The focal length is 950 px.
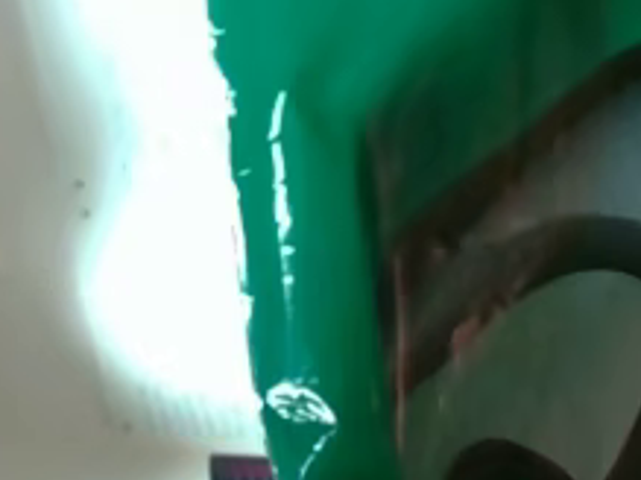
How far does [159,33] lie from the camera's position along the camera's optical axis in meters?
2.603

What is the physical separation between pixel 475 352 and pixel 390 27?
0.033m

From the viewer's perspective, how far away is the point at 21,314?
334.2cm

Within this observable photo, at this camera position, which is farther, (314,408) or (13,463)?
(13,463)

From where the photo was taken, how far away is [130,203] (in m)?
3.003

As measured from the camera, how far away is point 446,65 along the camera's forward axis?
8.1 centimetres

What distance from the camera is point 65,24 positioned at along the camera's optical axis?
2591 millimetres

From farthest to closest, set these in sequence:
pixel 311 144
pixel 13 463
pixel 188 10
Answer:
pixel 13 463
pixel 188 10
pixel 311 144

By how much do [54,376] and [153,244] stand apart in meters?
0.772

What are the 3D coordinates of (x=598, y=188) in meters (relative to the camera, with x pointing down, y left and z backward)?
(-0.005, -0.026, -0.088)

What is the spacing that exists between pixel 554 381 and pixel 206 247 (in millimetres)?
3042

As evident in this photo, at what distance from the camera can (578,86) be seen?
85 mm

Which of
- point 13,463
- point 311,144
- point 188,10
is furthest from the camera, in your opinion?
point 13,463

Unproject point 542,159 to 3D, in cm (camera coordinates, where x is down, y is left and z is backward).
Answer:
(-0.7, -2.1, -8.7)

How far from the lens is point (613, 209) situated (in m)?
0.088

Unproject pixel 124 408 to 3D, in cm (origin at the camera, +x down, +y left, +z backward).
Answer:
(63.0, 73.2, -362.1)

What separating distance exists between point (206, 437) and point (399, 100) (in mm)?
3716

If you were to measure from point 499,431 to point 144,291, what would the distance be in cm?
321.3

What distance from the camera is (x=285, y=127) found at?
78 millimetres

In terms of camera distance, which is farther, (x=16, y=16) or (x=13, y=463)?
(x=13, y=463)

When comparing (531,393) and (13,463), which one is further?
(13,463)

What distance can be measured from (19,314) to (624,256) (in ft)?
11.266

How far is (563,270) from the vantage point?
90 millimetres
